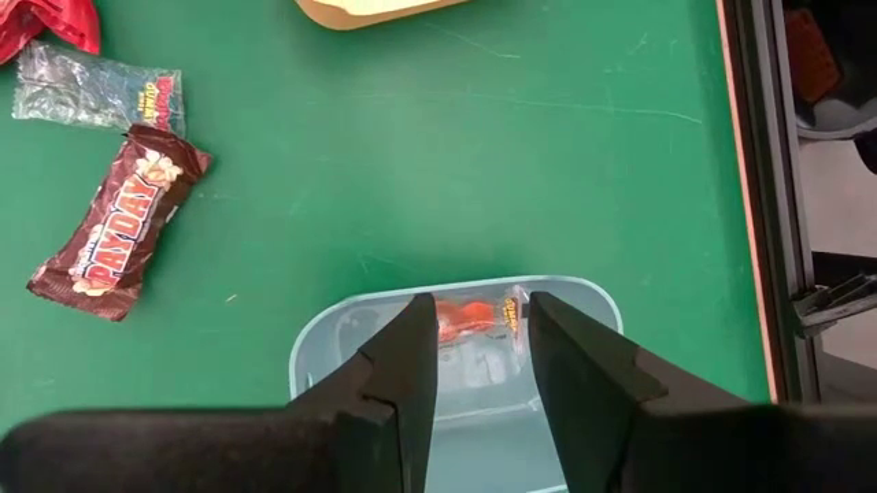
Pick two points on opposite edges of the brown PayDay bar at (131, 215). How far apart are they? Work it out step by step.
Actual size ≈ 9.5 cm
Edges: (73, 305), (182, 140)
Size in pixels = √((182 - 73)² + (305 - 140)²) = 198 px
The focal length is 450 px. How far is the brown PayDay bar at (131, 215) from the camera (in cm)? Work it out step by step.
Depth = focal length · actual size / size in pixels = 450 · 9.5 / 198 = 21.6 cm
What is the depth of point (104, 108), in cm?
21.8
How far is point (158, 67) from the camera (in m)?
0.224
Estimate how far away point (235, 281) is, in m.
0.239
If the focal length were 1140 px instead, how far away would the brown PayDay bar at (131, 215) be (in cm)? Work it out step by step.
Depth = focal length · actual size / size in pixels = 1140 · 9.5 / 198 = 54.7 cm
